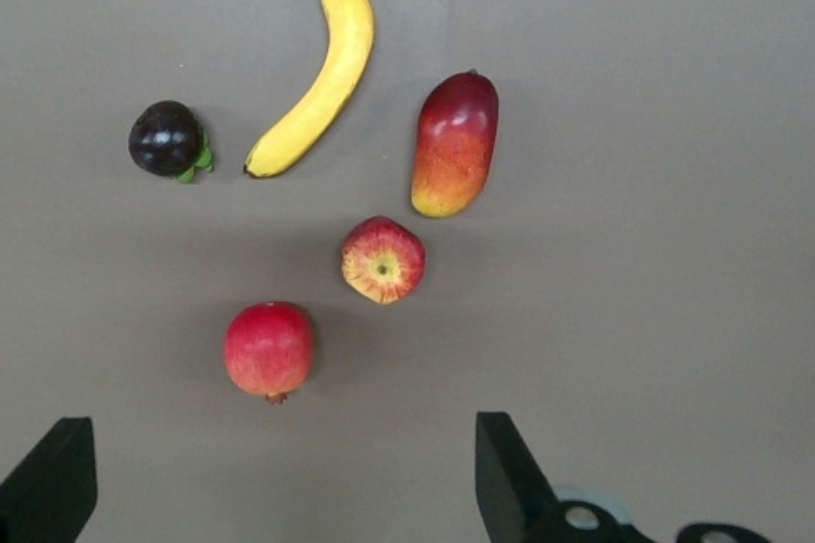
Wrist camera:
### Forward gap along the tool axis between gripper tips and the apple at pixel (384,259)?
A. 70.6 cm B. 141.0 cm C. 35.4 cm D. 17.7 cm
C. 35.4 cm

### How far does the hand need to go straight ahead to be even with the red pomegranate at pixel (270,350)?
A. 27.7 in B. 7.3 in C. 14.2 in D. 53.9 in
C. 14.2 in

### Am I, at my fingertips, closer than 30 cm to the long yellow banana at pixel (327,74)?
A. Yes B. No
B. No

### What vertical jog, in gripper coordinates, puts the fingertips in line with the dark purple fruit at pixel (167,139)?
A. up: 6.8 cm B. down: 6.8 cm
A. up: 6.8 cm

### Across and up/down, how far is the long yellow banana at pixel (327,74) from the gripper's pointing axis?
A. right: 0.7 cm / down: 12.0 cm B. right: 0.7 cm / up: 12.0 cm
B. right: 0.7 cm / up: 12.0 cm

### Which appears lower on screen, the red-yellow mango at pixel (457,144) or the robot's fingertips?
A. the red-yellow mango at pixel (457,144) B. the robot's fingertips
B. the robot's fingertips

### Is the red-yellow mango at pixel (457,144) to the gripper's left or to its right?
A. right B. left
A. right

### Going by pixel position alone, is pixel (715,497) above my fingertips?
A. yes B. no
B. no

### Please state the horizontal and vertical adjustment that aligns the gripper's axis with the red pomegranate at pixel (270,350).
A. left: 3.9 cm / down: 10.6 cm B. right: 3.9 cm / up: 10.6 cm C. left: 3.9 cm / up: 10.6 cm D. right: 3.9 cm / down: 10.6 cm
A. left: 3.9 cm / down: 10.6 cm

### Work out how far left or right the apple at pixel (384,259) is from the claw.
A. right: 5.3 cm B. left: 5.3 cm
A. right: 5.3 cm

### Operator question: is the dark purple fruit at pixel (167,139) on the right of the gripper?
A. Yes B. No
B. No

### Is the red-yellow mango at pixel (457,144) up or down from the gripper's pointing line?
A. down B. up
B. up

